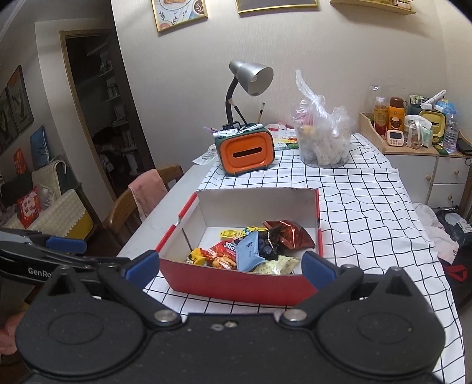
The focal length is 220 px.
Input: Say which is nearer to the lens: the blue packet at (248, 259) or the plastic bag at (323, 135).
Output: blue packet
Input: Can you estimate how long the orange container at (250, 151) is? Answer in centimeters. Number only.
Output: 18.9
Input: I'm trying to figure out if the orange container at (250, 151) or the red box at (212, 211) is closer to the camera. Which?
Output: red box
